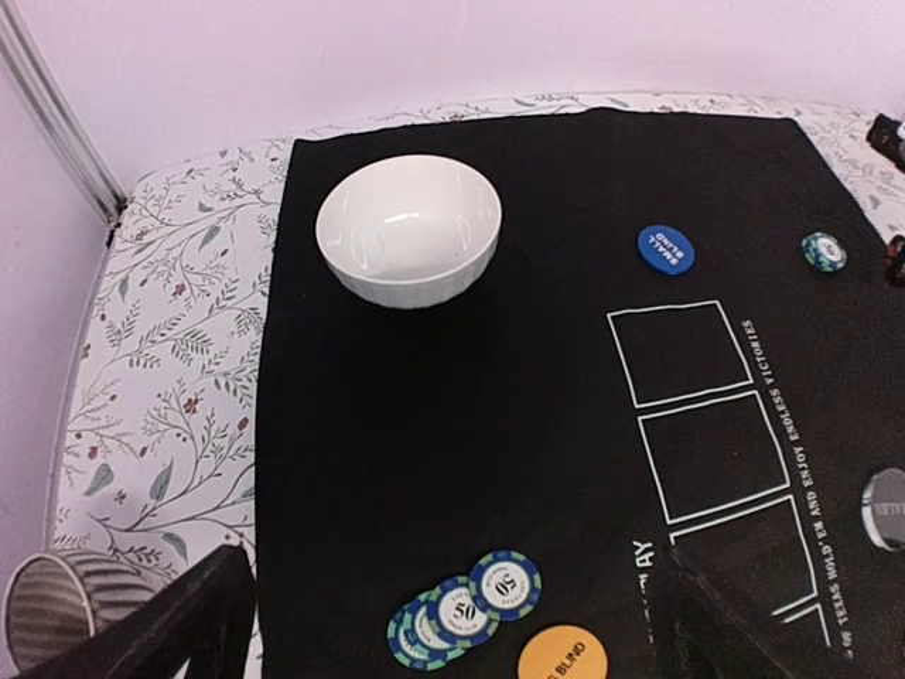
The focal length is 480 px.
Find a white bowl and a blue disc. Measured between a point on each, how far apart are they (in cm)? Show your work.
White bowl: pixel (406, 229), depth ≈ 34.5 cm
Blue disc: pixel (665, 246), depth ≈ 35.2 cm
Offset in the image plane ≈ 20.3 cm
Depth offset = 35.2 - 34.5 = 0.7 cm
Total distance = sqrt(offset in the image plane^2 + depth offset^2) = sqrt(20.3^2 + 0.7^2) = 20.3 cm
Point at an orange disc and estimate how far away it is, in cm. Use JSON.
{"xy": [567, 651], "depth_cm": 21.5}
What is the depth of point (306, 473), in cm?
27.8
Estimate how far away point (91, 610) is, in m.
0.165
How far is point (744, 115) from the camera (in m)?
0.458
